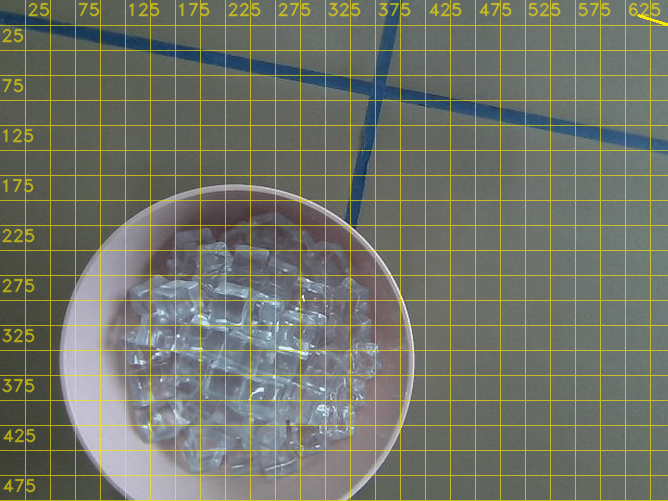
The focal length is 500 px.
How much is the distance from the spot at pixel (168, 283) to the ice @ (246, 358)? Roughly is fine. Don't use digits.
seven centimetres

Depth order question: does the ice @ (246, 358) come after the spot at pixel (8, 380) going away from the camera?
no

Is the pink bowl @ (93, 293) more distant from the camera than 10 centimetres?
yes

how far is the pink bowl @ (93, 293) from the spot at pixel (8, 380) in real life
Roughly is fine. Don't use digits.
sixteen centimetres

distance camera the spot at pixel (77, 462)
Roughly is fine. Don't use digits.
thirty-nine centimetres

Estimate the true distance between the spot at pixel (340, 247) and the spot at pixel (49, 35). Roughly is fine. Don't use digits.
twenty-eight centimetres

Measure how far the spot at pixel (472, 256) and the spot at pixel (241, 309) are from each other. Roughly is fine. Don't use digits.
eighteen centimetres

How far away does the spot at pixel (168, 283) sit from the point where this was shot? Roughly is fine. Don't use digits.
thirty-three centimetres

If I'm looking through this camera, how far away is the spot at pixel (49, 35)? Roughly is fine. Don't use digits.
thirty-eight centimetres

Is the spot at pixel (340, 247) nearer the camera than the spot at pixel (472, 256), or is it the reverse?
the spot at pixel (340, 247)

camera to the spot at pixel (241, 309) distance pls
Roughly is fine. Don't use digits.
thirty-two centimetres

